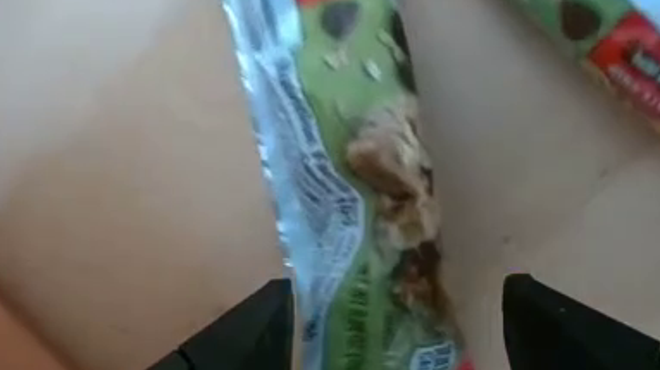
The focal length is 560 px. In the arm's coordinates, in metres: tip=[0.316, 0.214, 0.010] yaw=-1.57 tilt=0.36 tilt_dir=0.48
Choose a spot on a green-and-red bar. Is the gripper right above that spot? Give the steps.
Green-and-red bar: at (355, 176)
Going straight down, the gripper lands at: (394, 294)
Offset right in the picture ≈ -0.007 m
Offset up in the picture ≈ 0.023 m
Picture right, in the arm's axes = (cos(yaw), sin(yaw)) = (cos(-1.57), sin(-1.57)) = (0.001, -1.000)
Picture up, in the arm's axes = (-sin(yaw), cos(yaw)) = (1.000, 0.001)
Move = offset right * picture right + offset up * picture up = -0.007 * (0.001, -1.000) + 0.023 * (1.000, 0.001) = (0.023, 0.007) m
Goal = tip + move = (0.316, 0.214) + (0.023, 0.007) = (0.339, 0.221) m
Length of the move = sqrt(0.023^2 + 0.007^2) = 0.024 m
Lined up (within 0.02 m)? 0.024 >= 0.02, so no
